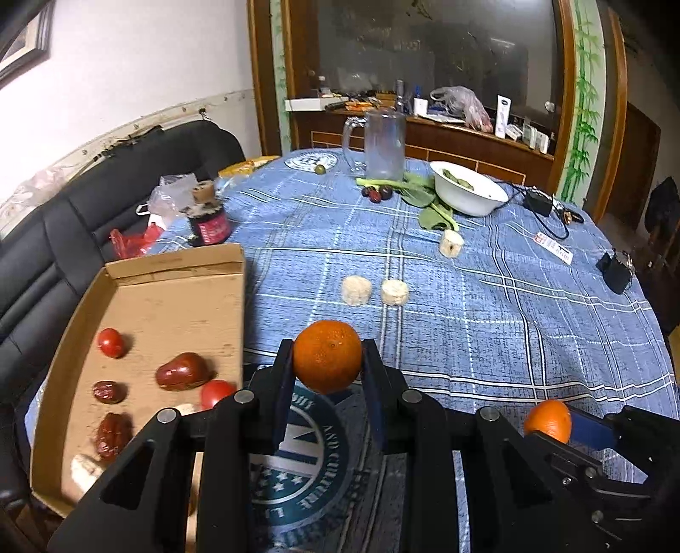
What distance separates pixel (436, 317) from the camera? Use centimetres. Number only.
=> 24.5
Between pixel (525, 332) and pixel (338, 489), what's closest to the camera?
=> pixel (338, 489)
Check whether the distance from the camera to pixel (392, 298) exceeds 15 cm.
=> yes
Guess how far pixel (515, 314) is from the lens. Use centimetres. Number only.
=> 22.0
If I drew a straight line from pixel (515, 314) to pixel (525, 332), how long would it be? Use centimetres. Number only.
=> 2.3
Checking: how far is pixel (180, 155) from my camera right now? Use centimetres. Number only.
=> 96.9
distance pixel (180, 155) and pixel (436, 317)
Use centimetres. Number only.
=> 122.5
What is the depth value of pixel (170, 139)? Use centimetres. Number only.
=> 92.2
